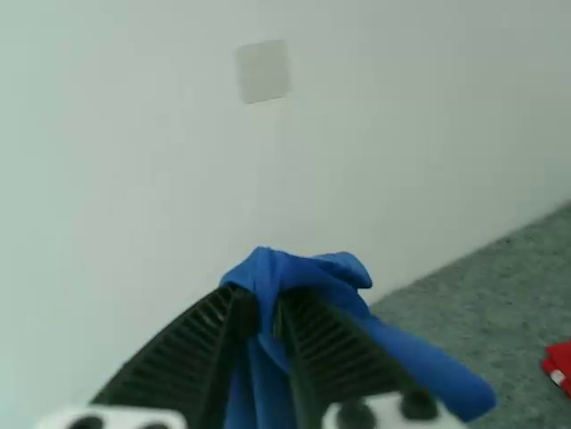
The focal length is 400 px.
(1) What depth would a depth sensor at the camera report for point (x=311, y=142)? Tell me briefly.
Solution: Looks like 48.9 centimetres.
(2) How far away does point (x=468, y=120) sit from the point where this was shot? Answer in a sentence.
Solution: The depth is 56.8 centimetres.
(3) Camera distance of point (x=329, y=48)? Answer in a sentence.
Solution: That's 45.9 centimetres.
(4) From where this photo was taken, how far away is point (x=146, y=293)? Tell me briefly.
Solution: Approximately 45.8 centimetres.
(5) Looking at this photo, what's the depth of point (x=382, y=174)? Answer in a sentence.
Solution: It's roughly 54.5 centimetres from the lens.
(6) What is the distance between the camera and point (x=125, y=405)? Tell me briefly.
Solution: Maybe 7.8 centimetres.
